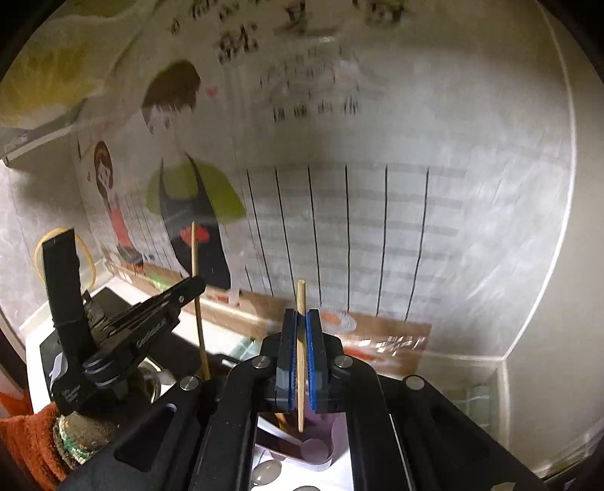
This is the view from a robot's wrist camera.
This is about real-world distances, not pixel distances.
The segment joining the point at (x=335, y=153) and the point at (x=124, y=270) has a length of 0.824 m.
Seen from the camera, the point at (x=118, y=357) lies at a depth of 0.096 m.
The estimated distance from the point at (x=325, y=120) to the point at (x=294, y=233) is 0.141 m.
Of the point at (x=124, y=270) and the point at (x=404, y=95), nearest the camera position is the point at (x=404, y=95).
